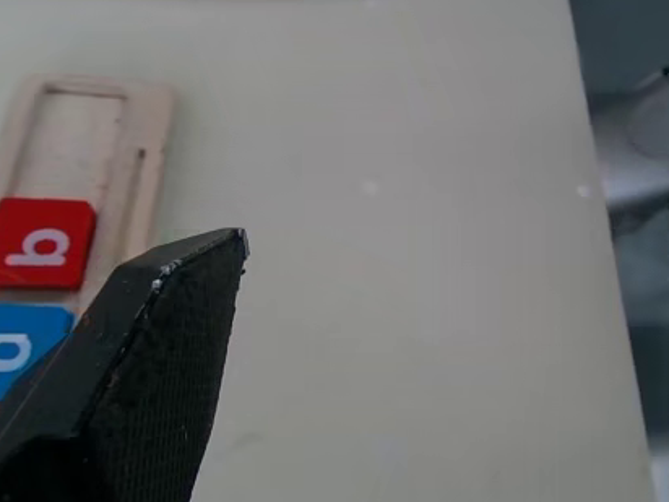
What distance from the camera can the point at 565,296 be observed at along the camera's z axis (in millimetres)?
229

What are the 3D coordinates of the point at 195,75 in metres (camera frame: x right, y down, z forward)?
(-0.055, -0.070, 0.257)

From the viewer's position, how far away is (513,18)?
0.911 ft

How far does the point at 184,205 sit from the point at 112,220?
2.4 centimetres

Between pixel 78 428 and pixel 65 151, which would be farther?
pixel 65 151

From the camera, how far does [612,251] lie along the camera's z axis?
0.779 ft

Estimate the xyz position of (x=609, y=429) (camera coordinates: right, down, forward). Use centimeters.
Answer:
(9.3, 6.1, 21.2)

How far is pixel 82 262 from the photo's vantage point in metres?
0.222

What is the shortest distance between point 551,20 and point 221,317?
24.7 centimetres

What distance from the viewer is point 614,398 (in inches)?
8.49

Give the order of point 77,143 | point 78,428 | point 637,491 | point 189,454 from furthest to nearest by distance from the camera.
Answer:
point 77,143 → point 637,491 → point 189,454 → point 78,428

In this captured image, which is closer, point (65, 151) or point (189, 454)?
point (189, 454)

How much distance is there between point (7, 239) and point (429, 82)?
166mm

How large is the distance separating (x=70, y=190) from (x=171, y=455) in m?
0.181

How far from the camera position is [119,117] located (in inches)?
9.75

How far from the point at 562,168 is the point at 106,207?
6.82 inches

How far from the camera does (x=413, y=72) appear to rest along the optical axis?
264mm

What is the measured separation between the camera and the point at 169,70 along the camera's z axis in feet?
0.845

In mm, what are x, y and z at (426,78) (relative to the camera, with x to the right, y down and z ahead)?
(38, -72, 263)

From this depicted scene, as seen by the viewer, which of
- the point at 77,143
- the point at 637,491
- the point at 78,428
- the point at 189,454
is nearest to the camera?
the point at 78,428

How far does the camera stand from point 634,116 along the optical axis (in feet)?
1.339

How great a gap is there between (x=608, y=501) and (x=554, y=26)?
0.651 ft

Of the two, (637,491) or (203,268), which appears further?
(637,491)
